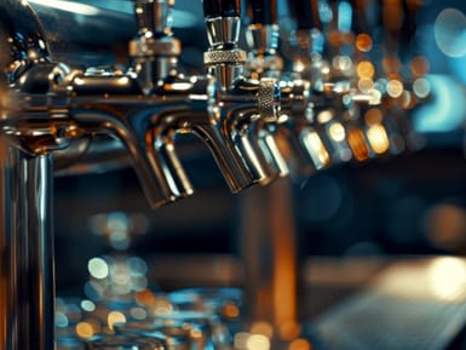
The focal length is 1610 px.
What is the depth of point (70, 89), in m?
0.994
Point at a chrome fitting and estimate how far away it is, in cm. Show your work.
Position in the image: (269, 99)
Endpoints: (268, 78), (270, 120)
Size in the image = √((270 − 268)² + (120 − 78)²) = 42 px
True size ≈ 2.7 cm
Distance = focal length × true size / size in the image = 1610 × 2.7 / 42 = 103.5 cm
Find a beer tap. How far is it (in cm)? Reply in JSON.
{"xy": [312, 61], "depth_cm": 129.2}
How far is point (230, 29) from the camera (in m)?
1.035
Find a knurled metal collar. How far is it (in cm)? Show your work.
Position in the image: (155, 47)
Endpoints: (128, 47), (180, 46)
Size in the image = √((180 − 128)² + (47 − 46)²) = 52 px
True size ≈ 3.3 cm
Distance = focal length × true size / size in the image = 1610 × 3.3 / 52 = 102.2 cm
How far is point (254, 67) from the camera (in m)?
1.139
